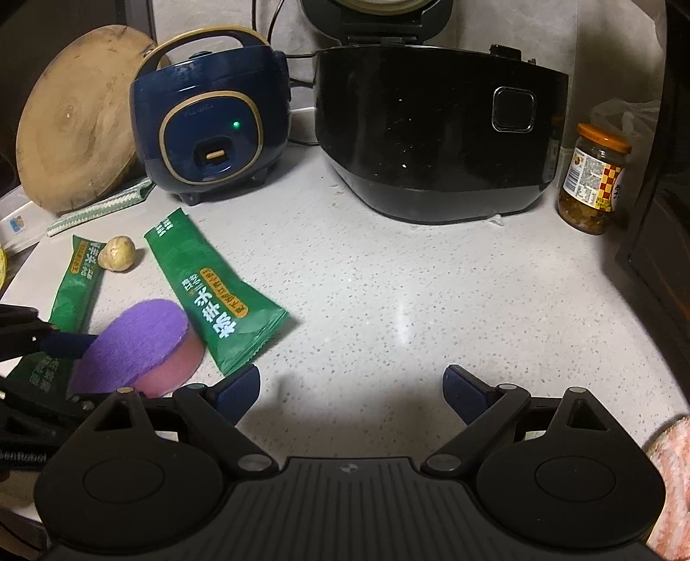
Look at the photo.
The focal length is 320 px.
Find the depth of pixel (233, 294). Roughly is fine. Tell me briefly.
It's about 221 mm away.

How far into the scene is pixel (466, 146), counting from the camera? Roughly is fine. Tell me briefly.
Estimated at 234 mm.

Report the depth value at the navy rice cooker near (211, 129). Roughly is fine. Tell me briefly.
About 290 mm from the camera.

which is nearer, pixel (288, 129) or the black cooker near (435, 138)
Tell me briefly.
The black cooker near (435, 138) sits closer.

